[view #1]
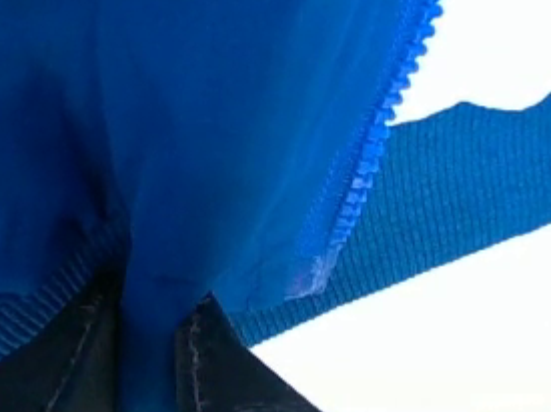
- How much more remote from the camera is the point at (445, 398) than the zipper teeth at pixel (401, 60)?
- 2.5in
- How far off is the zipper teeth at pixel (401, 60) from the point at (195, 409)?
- 3.0in
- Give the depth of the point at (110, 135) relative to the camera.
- 4.7in
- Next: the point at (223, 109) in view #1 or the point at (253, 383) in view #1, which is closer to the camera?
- the point at (253, 383) in view #1
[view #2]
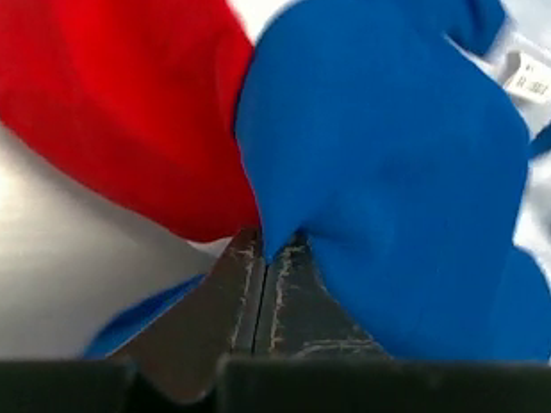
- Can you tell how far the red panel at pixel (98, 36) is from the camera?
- 8.2in
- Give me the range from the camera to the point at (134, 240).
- 11.7in
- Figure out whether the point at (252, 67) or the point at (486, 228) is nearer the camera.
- the point at (252, 67)
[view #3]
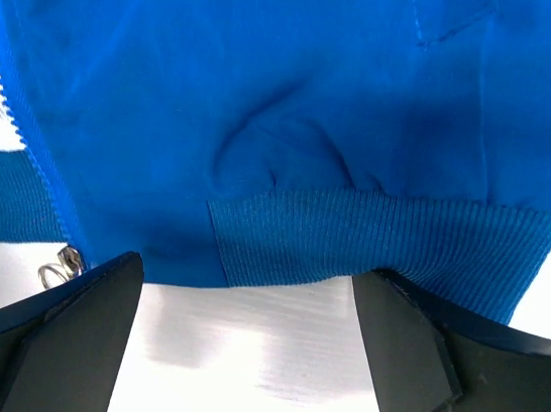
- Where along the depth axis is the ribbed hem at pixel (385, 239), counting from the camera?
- 4.9in
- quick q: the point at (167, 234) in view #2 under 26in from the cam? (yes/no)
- yes
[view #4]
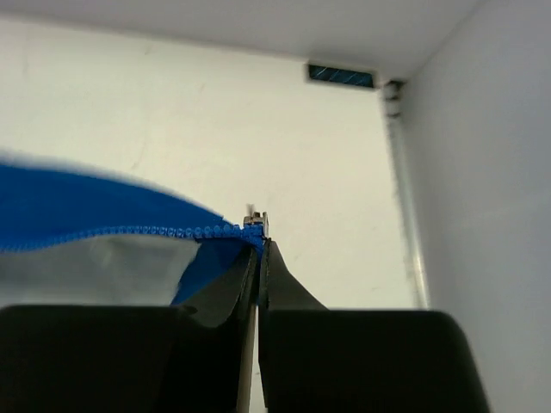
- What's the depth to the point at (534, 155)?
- 12.9in
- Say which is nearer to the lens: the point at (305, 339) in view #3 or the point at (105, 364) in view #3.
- the point at (105, 364) in view #3
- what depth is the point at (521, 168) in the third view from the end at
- 7.2in
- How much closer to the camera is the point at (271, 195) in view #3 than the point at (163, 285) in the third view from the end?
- 7.1in
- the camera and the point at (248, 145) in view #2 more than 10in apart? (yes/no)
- no
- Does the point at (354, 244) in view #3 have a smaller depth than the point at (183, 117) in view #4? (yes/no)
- yes
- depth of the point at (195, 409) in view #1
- 3.3in
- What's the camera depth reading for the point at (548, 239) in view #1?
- 7.3in
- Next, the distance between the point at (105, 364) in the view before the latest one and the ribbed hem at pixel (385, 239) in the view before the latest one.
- 3.6in
